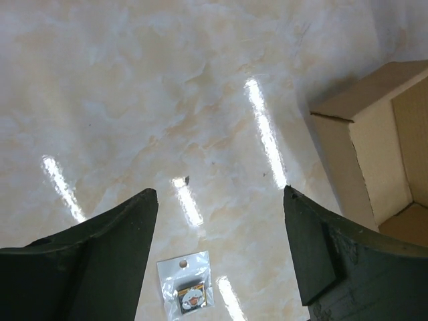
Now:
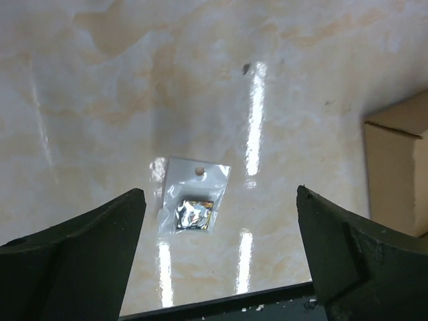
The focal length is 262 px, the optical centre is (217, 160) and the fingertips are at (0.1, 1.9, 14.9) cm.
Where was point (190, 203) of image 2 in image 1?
[185, 291]
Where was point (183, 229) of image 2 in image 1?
[188, 312]
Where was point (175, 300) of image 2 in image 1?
out of view
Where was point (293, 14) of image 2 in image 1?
[205, 130]
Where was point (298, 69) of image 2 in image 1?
[228, 162]
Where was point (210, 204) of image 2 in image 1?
[201, 285]
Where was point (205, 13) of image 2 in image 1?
[141, 160]
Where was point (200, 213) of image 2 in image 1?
[196, 295]
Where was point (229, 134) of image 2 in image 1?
[194, 228]
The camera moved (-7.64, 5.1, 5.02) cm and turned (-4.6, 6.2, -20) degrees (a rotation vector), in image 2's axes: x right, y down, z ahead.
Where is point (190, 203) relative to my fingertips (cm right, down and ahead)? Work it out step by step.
In image 1: (185, 291)
Lens distortion: small
With the camera's turn undone = (185, 291) rotated by (4.6, -6.2, 20) degrees = (118, 246)
Disparity in x = 118 − 190 = -72 px
Pixels from centre = 118 − 217 = -99 px
Depth = (focal length × move right − pixels from centre × move ahead) / disparity = (262 × (-7.64) − (-99) × 5.02) / (-72) = (-2001.68 − (-496.98)) / (-72) = -1504.7 / (-72) = 20.9 cm
Right of the camera = (x − centre x) × depth / focal length = (190 − 217) × 20.9 / 262 = -2.2 cm
Down from the camera = (y − centre y) × depth / focal length = (203 − 160) × 20.9 / 262 = 3.4 cm
From the fingertips = (right, down, depth) − fingertips = (-2.2, 3.4, 20.9) − (0.1, 1.9, 14.9) = (-2.3, 1.5, 6.0) cm
Would the fingertips close on that exact spot? no
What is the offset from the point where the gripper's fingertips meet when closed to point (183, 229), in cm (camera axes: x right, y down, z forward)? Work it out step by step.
In image 1: (188, 312)
Lens distortion: small
With the camera's turn undone = (188, 312) rotated by (4.6, -6.2, 20) degrees = (115, 266)
Disparity in x = 115 − 183 = -68 px
Pixels from centre = 115 − 217 = -102 px
Depth = (focal length × move right − pixels from centre × move ahead) / disparity = (262 × (-7.64) − (-102) × 5.02) / (-68) = (-2001.68 − (-512.04)) / (-68) = -1489.64 / (-68) = 21.9 cm
Right of the camera = (x − centre x) × depth / focal length = (183 − 217) × 21.9 / 262 = -2.8 cm
Down from the camera = (y − centre y) × depth / focal length = (229 − 160) × 21.9 / 262 = 5.8 cm
From the fingertips = (right, down, depth) − fingertips = (-2.8, 5.8, 21.9) − (0.1, 1.9, 14.9) = (-2.9, 3.9, 7.0) cm
Would the fingertips close on that exact spot? no
